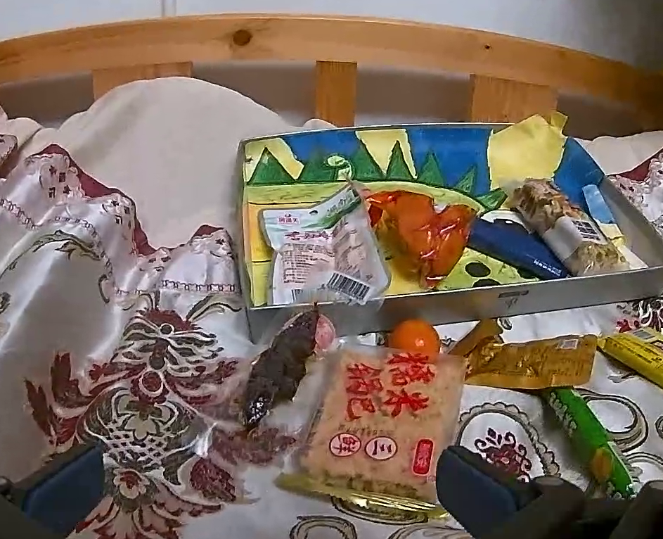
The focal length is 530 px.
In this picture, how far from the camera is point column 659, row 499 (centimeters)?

7.7 centimeters

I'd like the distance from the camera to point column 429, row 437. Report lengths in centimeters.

24.9 centimeters

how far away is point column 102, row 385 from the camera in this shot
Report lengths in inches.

10.8 inches

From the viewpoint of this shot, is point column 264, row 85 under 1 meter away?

yep

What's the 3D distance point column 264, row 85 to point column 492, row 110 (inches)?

10.8 inches

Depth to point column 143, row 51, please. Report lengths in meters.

0.528 meters

